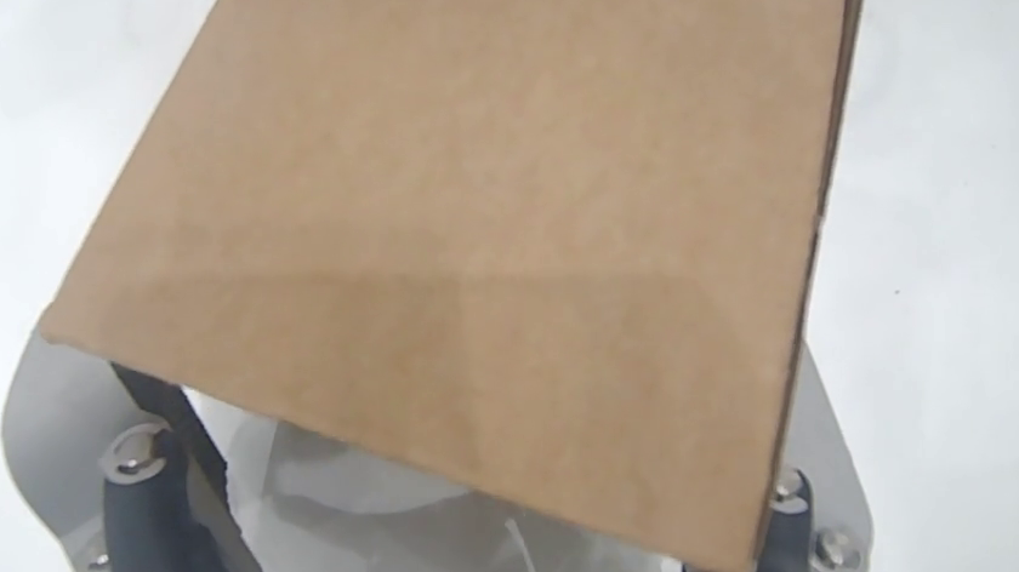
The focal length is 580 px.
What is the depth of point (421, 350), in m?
0.07
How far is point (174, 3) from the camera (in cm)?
18.0
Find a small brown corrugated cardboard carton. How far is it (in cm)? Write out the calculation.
Position in the image: (474, 188)
Endpoints: (196, 41), (813, 260)
Size in pixels = √((813 − 196)² + (260 − 41)²) = 655 px
Physical size ≈ 8.7 cm
Depth = focal length × physical size / size in pixels = 580 × 8.7 / 655 = 7.7 cm
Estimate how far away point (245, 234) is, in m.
0.07
